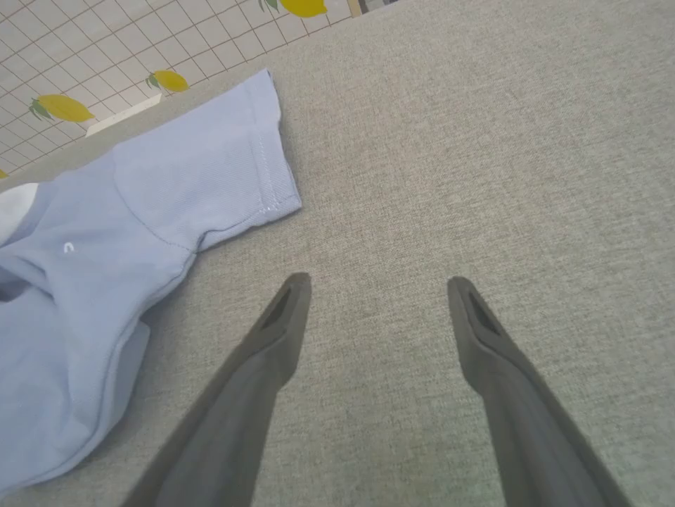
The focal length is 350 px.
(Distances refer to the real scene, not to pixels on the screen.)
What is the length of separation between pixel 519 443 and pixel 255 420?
51 mm

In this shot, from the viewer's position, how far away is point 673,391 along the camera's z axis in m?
0.096

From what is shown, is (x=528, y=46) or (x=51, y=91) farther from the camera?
(x=51, y=91)

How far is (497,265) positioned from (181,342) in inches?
5.60

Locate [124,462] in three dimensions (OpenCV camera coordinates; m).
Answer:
(-0.088, 0.086, 0.147)

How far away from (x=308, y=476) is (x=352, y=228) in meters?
0.098

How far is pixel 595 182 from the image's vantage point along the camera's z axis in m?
0.133

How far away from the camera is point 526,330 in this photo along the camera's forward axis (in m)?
0.118

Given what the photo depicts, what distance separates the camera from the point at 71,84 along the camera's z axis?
759mm

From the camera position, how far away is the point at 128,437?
15.4 centimetres

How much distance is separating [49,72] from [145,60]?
198 mm

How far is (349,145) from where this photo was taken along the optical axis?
18.3 centimetres

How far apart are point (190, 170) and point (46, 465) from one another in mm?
151

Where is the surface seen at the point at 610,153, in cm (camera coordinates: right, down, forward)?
(11.6, -4.3, 13.6)

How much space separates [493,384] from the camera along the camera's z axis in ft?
0.242

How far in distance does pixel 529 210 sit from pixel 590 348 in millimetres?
57

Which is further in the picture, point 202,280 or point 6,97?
point 6,97

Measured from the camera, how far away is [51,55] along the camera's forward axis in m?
0.703

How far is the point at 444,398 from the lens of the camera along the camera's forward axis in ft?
0.387

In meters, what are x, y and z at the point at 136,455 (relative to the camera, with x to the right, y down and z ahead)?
(-0.082, 0.083, 0.147)

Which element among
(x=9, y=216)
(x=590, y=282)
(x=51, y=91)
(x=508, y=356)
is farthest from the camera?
(x=51, y=91)

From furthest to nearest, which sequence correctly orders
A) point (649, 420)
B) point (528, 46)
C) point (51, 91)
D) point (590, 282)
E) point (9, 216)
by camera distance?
point (51, 91), point (9, 216), point (528, 46), point (590, 282), point (649, 420)

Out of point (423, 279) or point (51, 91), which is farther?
point (51, 91)
